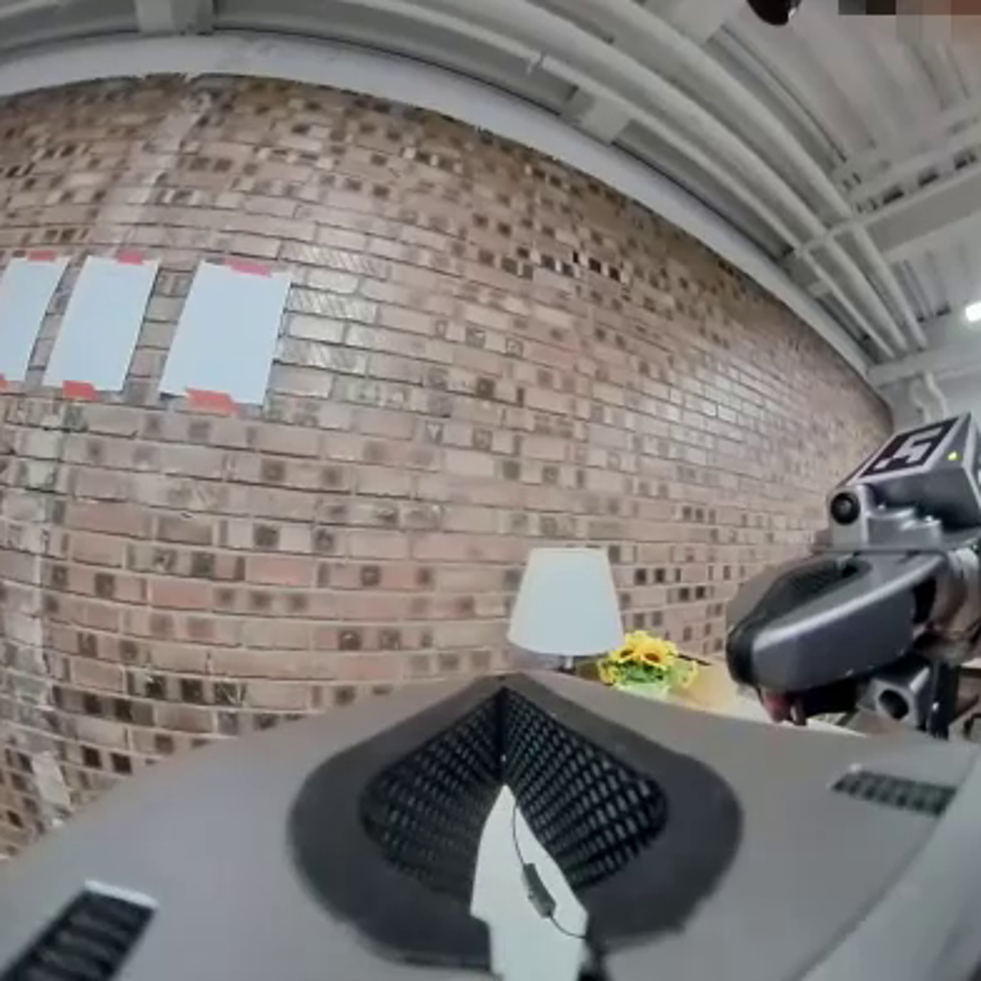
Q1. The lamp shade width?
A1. 17.4 cm.

